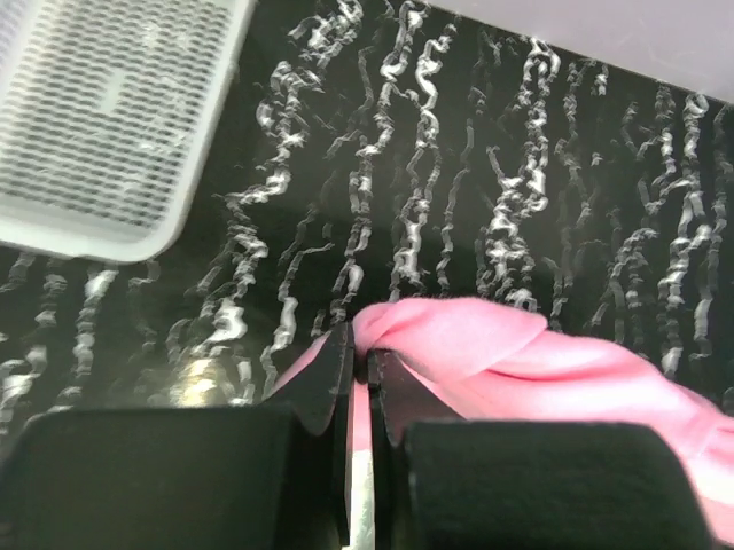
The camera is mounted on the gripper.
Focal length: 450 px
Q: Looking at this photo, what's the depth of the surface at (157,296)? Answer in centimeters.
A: 42.0 centimeters
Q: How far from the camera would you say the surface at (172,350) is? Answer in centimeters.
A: 41.5 centimeters
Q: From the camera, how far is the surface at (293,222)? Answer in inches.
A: 17.8 inches
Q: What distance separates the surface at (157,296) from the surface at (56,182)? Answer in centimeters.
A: 14.2 centimeters
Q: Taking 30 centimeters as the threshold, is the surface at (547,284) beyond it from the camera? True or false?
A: true
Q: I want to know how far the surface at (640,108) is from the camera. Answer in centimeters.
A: 54.5 centimeters
